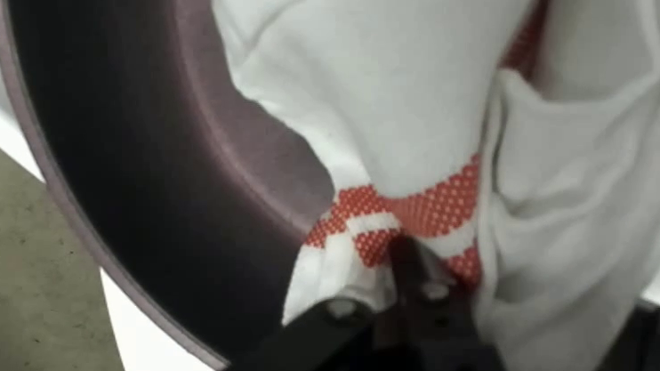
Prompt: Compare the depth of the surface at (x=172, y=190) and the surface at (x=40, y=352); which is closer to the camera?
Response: surface at (x=172, y=190)

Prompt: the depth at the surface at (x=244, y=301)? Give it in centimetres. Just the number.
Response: 25.6

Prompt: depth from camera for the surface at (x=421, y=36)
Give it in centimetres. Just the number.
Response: 13.0

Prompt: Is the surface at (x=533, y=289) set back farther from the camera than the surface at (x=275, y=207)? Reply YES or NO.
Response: NO

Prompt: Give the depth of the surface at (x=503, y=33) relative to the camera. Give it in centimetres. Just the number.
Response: 12.9

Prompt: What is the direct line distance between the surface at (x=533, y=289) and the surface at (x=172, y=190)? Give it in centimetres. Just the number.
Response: 16.0

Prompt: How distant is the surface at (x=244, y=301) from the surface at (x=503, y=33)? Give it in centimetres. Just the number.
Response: 16.2

